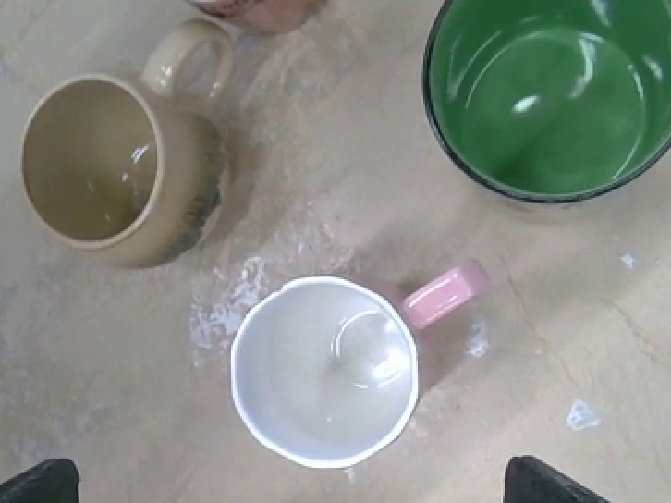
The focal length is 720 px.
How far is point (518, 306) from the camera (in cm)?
38.9
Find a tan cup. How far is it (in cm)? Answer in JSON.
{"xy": [124, 167], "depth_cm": 41.4}
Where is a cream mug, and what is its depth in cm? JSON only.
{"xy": [350, 346], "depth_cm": 41.7}
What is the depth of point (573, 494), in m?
0.12
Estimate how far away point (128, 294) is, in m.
0.45
